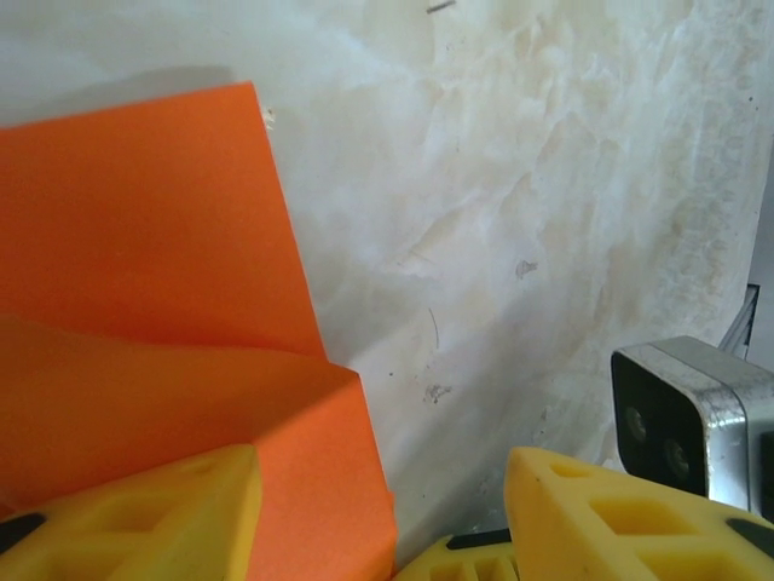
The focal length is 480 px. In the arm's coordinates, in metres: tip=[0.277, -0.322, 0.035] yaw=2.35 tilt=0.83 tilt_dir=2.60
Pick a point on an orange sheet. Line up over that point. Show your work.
Orange sheet: at (146, 230)
Going straight down, the gripper lands at: (344, 445)
Offset right in the picture ≈ -0.031 m
Offset up in the picture ≈ 0.048 m
Picture right, in the arm's axes = (cos(yaw), sin(yaw)) = (cos(2.35), sin(2.35)) = (-0.703, 0.711)
Picture up, in the arm's axes = (-sin(yaw), cos(yaw)) = (-0.711, -0.703)
Move = offset right * picture right + offset up * picture up = -0.031 * (-0.703, 0.711) + 0.048 * (-0.711, -0.703) = (-0.012, -0.056) m
New position = tip + move = (0.277, -0.322) + (-0.012, -0.056) = (0.265, -0.378) m
Distance to move = sqrt((-0.012)^2 + (-0.056)^2) = 0.057 m
Lined up to begin with (within 0.02 m)? 0.057 >= 0.02, so no
